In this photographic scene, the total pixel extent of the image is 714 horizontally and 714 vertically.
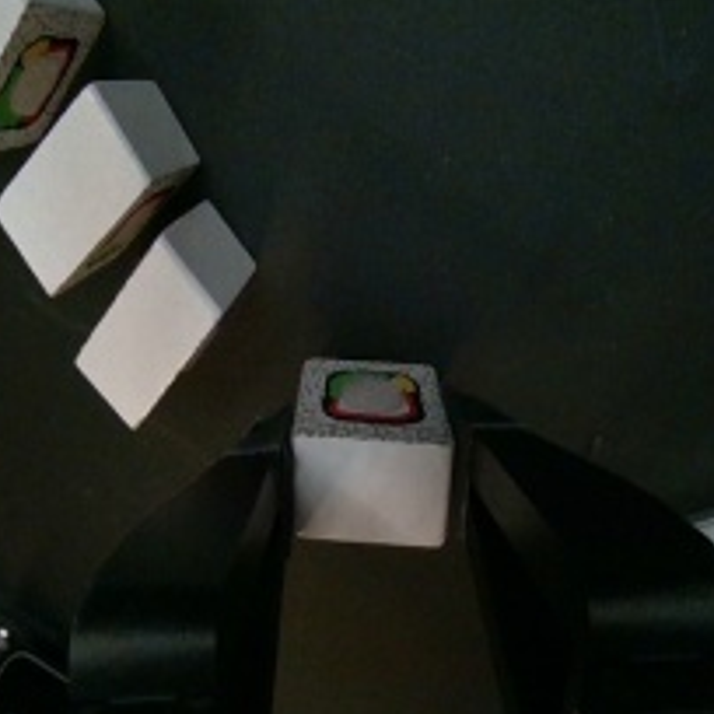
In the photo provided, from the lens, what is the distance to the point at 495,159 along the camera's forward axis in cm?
16.0

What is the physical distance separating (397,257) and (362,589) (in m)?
0.098

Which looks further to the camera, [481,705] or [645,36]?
[481,705]

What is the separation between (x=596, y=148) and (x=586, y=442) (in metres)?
0.069

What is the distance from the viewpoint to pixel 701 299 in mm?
164

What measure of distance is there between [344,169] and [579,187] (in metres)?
0.068

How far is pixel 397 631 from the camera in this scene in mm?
212

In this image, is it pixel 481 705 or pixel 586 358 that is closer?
pixel 586 358

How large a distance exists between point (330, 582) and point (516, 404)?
8.7 cm

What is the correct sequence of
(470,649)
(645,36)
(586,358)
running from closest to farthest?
1. (645,36)
2. (586,358)
3. (470,649)

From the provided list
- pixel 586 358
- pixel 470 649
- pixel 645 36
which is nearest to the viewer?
pixel 645 36

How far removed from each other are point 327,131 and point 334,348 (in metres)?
0.051

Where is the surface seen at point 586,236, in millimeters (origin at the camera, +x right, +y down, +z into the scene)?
(67, -27, 163)

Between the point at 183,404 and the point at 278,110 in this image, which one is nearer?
the point at 278,110

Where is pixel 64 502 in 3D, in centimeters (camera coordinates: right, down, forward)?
(-11.1, 4.1, 20.4)

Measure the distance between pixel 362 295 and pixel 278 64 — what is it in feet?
0.187

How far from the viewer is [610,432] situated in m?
0.177

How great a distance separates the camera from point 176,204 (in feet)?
0.557

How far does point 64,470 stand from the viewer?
0.657ft

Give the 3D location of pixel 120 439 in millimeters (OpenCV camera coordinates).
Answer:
(-85, 22, 195)

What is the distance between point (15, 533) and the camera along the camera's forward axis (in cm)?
21.0

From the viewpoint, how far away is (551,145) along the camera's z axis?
15.8 cm

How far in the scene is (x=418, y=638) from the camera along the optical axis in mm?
213
